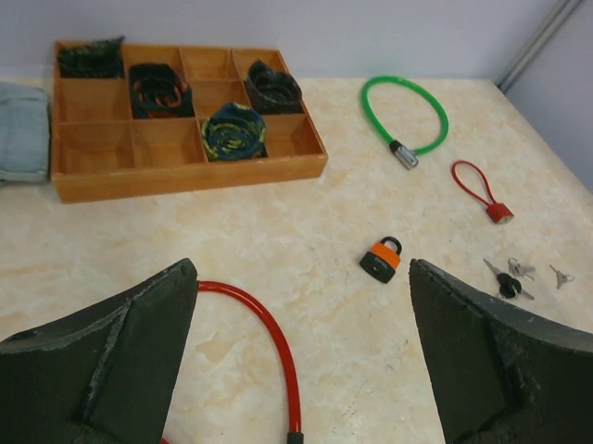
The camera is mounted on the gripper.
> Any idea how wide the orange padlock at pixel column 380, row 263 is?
approx. 0.041 metres
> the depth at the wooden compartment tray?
approx. 0.477 metres
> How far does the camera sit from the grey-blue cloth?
approx. 0.454 metres
